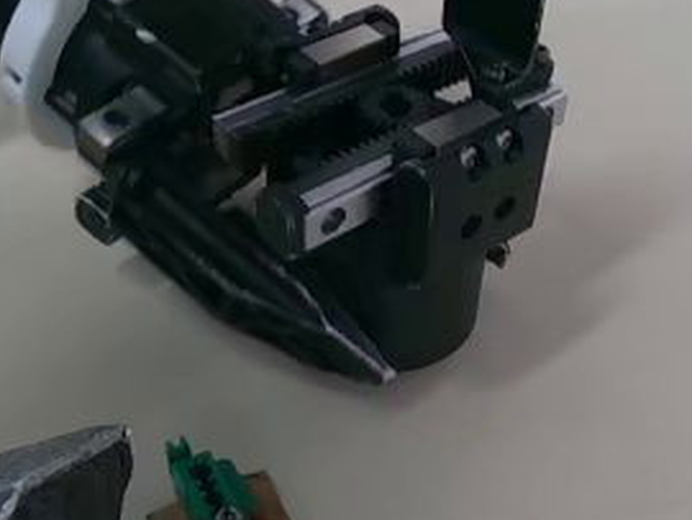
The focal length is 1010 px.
Question: Pick the nearer of point 301,226 and point 134,311.
(A) point 134,311
(B) point 301,226
Answer: B

Question: Distance from point 301,226 to point 575,490?
(A) 83 millimeters
(B) 149 millimeters
Answer: A

Question: Determine whether point 278,152 is located at a distance greater than 100 millimeters from the camera.
(A) No
(B) Yes
Answer: B

Question: If you measured straight from point 265,423 to point 344,429 with a ruler, what would you get?
(A) 47 millimeters
(B) 18 millimeters
(C) 29 millimeters
(D) 76 millimeters
Answer: B

Question: Judging from the image, how far is point 498,80 from point 134,311?
(A) 106 millimeters
(B) 50 millimeters
(C) 224 millimeters
Answer: A

Question: Estimate depth: point 265,423.
(A) 69 millimeters
(B) 229 millimeters
(C) 417 millimeters
(D) 126 millimeters
Answer: B

